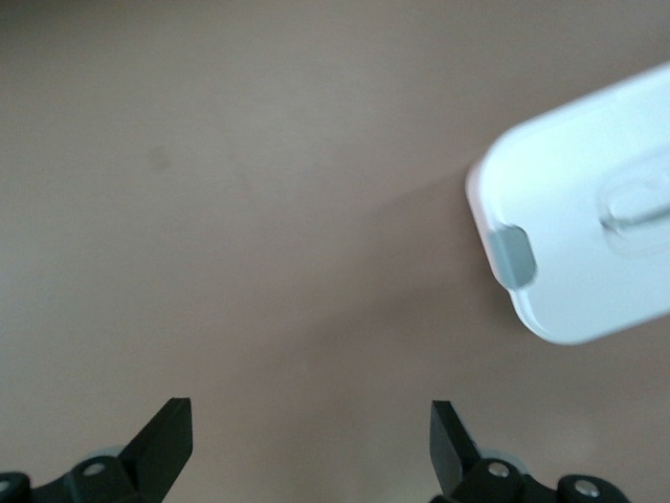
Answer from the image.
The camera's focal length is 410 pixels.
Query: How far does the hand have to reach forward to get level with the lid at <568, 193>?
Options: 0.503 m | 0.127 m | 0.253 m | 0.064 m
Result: 0.253 m
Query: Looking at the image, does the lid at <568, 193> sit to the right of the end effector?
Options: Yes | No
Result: Yes
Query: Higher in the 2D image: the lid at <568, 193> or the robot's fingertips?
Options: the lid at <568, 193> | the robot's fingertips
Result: the lid at <568, 193>
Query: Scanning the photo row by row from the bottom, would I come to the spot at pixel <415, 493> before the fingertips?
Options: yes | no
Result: yes
